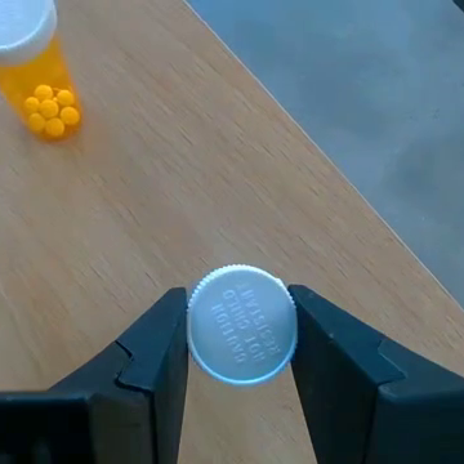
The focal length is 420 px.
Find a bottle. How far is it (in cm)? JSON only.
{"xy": [240, 324], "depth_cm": 9.4}
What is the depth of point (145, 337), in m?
0.076
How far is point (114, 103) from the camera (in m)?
0.161
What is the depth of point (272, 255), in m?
0.160
